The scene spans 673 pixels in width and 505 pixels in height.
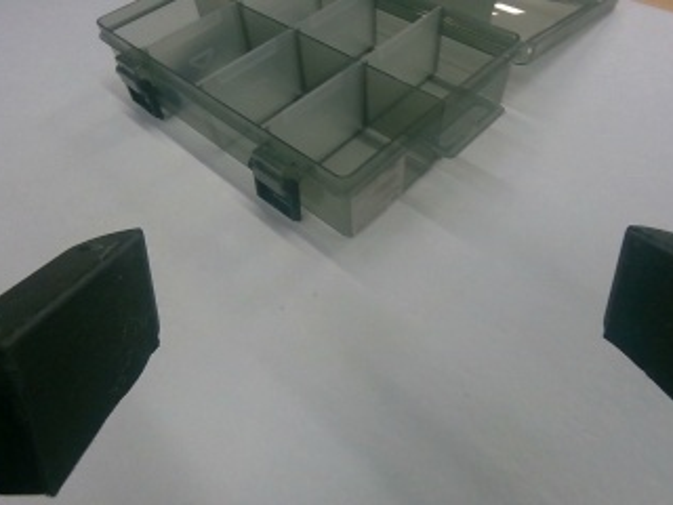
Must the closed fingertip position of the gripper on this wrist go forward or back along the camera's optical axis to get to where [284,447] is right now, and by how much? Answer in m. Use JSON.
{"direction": "forward", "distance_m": 0.049}

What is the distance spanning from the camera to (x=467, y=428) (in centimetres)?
15.9

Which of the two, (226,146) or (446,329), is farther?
(226,146)

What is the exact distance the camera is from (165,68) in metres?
0.23

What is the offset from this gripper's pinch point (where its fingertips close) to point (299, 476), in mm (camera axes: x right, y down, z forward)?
(-24, 70, 43)

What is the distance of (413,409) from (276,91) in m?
0.18

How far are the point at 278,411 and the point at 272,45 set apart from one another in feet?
0.58

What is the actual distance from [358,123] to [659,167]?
0.499ft

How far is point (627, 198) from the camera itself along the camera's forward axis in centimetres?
21.1

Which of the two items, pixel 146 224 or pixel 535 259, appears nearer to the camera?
pixel 535 259

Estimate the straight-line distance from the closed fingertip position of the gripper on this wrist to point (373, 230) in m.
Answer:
0.10

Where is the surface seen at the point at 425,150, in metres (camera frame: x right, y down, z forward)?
(0.041, -0.046, 0.205)

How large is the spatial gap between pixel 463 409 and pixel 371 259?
73 mm

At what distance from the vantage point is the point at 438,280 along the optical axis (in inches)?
7.64

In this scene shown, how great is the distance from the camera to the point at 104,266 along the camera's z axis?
0.07 m

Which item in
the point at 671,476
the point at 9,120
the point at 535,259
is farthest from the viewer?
the point at 9,120

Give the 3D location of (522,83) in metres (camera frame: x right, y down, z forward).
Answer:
(0.110, -0.100, 0.267)

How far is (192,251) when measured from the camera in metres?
0.21

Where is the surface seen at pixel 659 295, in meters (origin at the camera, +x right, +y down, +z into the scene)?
(0.055, 0.007, 0.076)

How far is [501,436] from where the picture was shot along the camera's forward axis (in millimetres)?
156

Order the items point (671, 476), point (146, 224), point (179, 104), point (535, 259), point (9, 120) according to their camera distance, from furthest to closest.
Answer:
point (9, 120) → point (179, 104) → point (146, 224) → point (535, 259) → point (671, 476)

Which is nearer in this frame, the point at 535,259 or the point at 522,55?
the point at 535,259

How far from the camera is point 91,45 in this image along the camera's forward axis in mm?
326

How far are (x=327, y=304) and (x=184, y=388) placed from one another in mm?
64

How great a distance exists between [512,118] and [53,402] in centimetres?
25.0

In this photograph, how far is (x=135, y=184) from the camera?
24.2cm

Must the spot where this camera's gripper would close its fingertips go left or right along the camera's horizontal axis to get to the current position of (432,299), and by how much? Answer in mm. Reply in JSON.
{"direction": "right", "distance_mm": 28}
